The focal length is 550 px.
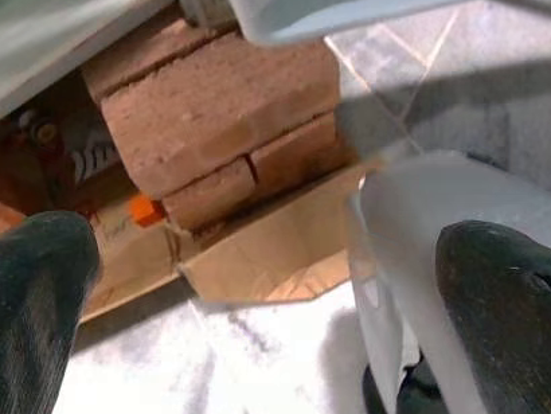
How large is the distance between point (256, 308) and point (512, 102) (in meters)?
0.39

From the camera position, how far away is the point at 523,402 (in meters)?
0.08

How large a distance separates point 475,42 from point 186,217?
424 mm

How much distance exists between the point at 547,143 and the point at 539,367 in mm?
638

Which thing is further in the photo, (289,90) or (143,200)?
(143,200)

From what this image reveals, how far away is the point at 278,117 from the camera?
0.51 m

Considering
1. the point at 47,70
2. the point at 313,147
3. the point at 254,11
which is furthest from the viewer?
the point at 313,147

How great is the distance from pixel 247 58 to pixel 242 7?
5.72 inches

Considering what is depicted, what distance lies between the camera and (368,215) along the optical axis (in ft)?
0.79

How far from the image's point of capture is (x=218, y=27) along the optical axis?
19.69 inches

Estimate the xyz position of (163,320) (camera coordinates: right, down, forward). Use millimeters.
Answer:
(-131, 133, 619)

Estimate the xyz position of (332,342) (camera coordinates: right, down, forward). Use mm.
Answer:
(61, 147, 590)

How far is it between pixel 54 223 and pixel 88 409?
59.0cm

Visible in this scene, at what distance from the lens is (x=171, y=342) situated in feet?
2.00

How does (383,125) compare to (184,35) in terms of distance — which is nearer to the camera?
(184,35)

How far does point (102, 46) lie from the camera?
489mm

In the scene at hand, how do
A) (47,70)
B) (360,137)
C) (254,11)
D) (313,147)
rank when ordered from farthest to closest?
(360,137)
(313,147)
(47,70)
(254,11)

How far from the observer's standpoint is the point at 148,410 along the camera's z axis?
58.7 cm

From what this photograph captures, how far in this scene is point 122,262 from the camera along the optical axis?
63.8cm

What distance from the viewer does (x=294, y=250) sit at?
1.925 feet

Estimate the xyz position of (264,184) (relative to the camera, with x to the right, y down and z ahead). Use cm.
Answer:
(-1.3, -2.3, 58.1)

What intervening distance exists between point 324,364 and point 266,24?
0.37m

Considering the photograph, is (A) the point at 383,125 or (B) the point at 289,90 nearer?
(B) the point at 289,90
